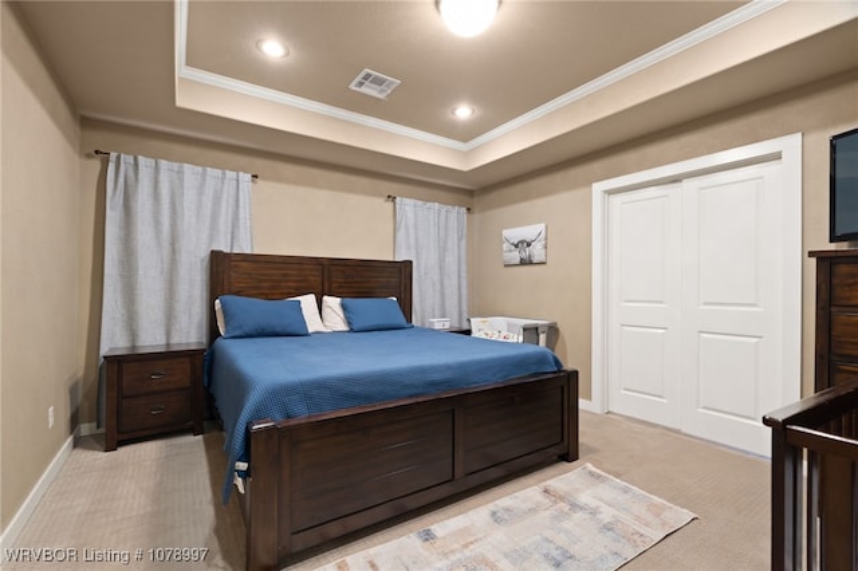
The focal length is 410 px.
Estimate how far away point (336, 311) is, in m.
3.74
